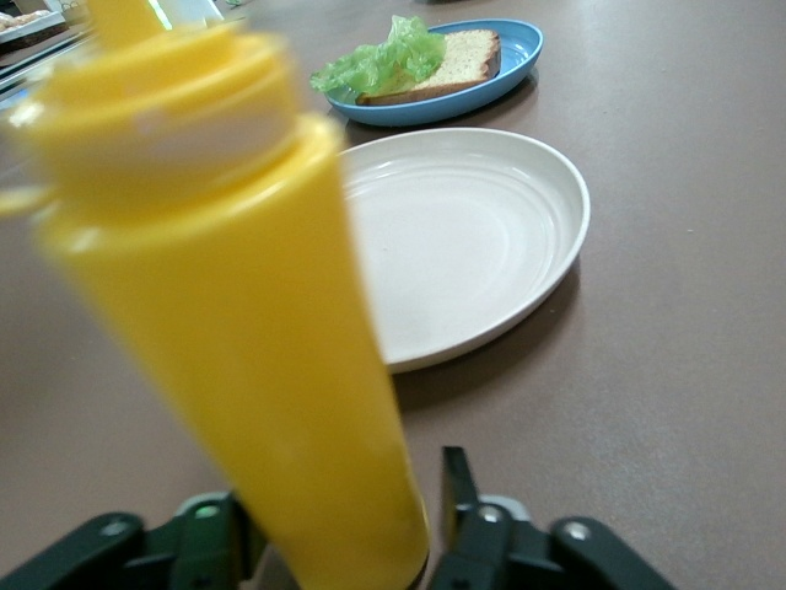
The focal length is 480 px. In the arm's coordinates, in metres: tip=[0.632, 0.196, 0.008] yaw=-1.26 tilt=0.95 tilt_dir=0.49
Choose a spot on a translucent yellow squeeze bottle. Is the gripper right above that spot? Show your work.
Translucent yellow squeeze bottle: pixel (189, 208)
Where the gripper would land: (377, 489)
Error right in the image ~ 0.014 m (as if seen from straight overhead; perspective puts the point's pixel left of the landing spot)
Error up in the image ~ -0.025 m (as if seen from straight overhead; perspective puts the point's pixel above the landing spot)
Image right, in the arm's axes = (cos(yaw), sin(yaw)) = (cos(-1.26), sin(-1.26)) = (0.306, -0.952)
Image up, in the arm's axes = (-sin(yaw), cos(yaw)) = (0.952, 0.306)
Move = error right * image right + error up * image up = 0.014 * (0.306, -0.952) + (-0.025) * (0.952, 0.306) = (-0.020, -0.021) m
New position = tip + move = (0.632, 0.196) + (-0.020, -0.021) = (0.612, 0.175) m
Distance to move = sqrt((-0.020)**2 + (-0.021)**2) = 0.029 m
Lined up (within 0.02 m)? 0.029 >= 0.02, so no
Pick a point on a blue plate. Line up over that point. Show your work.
Blue plate: pixel (520, 37)
Where the gripper would land: (377, 489)
Error right in the image ~ 0.136 m
Error up in the image ~ 0.400 m
Image right, in the arm's axes = (cos(yaw), sin(yaw)) = (cos(-1.26), sin(-1.26)) = (0.306, -0.952)
Image up, in the arm's axes = (-sin(yaw), cos(yaw)) = (0.952, 0.306)
Move = error right * image right + error up * image up = 0.136 * (0.306, -0.952) + 0.400 * (0.952, 0.306) = (0.422, -0.007) m
New position = tip + move = (0.632, 0.196) + (0.422, -0.007) = (1.054, 0.189) m
Distance to move = sqrt(0.422**2 + (-0.007)**2) = 0.422 m
Lined up before moving (within 0.02 m)? 0.422 >= 0.02, so no
